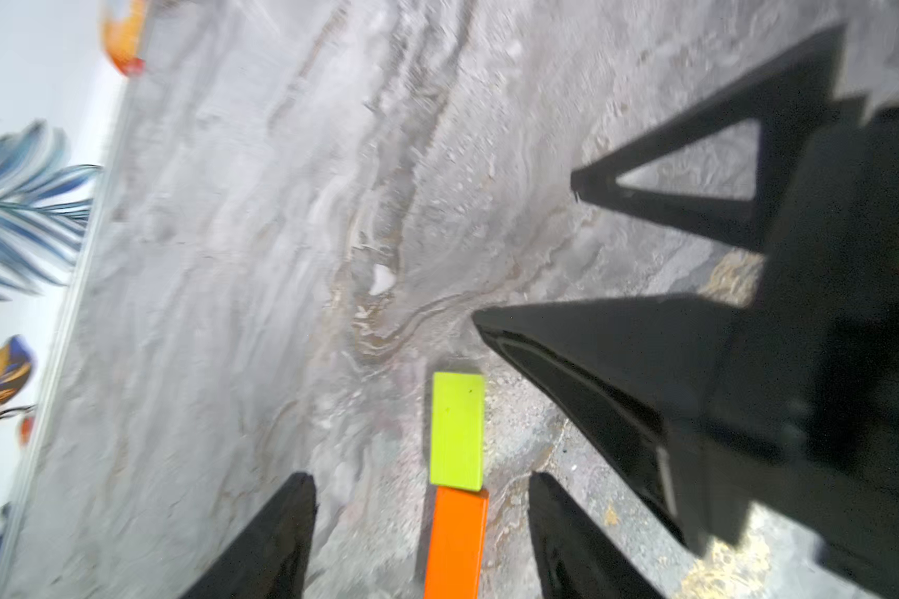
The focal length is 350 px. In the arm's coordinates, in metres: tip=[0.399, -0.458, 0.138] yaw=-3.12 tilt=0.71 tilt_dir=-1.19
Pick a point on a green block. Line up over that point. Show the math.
Green block: at (457, 431)
Spot straight below the gripper: (478, 427)
Gap right in the picture ≈ -0.013 m
Gap up in the picture ≈ -0.003 m
Picture right, in the arm's axes = (cos(yaw), sin(yaw)) = (cos(-3.12), sin(-3.12)) = (-1.000, -0.022)
Picture up, in the arm's axes = (-sin(yaw), cos(yaw)) = (0.022, -1.000)
Move = gap right × picture right + gap up × picture up = -0.013 × (-1.000, -0.022) + (-0.003) × (0.022, -1.000) = (0.013, 0.003) m
Goal = tip + move = (0.399, -0.458) + (0.013, 0.003) = (0.412, -0.455) m
Length of the move = √(0.013² + 0.003²) = 0.013 m
Lined up before moving (within 0.02 m)? 0.013 < 0.02, so yes
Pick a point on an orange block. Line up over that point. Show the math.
Orange block: at (454, 554)
Spot straight below the gripper: (478, 427)
Gap right in the picture ≈ -0.016 m
Gap up in the picture ≈ -0.064 m
Picture right, in the arm's axes = (cos(yaw), sin(yaw)) = (cos(-3.12), sin(-3.12)) = (-1.000, -0.022)
Picture up, in the arm's axes = (-sin(yaw), cos(yaw)) = (0.022, -1.000)
Move = gap right × picture right + gap up × picture up = -0.016 × (-1.000, -0.022) + (-0.064) × (0.022, -1.000) = (0.015, 0.064) m
Goal = tip + move = (0.399, -0.458) + (0.015, 0.064) = (0.414, -0.394) m
Length of the move = √(0.015² + 0.064²) = 0.066 m
Lined up before moving (within 0.02 m)? 0.066 ≥ 0.02, so no
